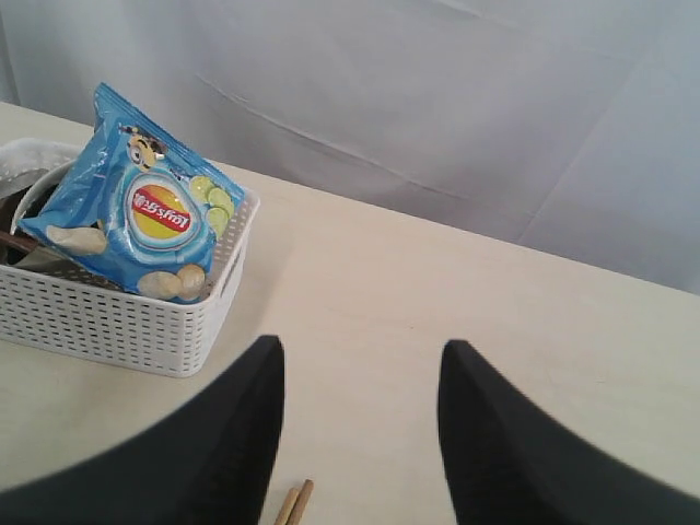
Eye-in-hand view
**Question:** Give a pixel on the basket, and its distance along the optical axis in inches.
**Answer:** [120, 328], 14.8 in

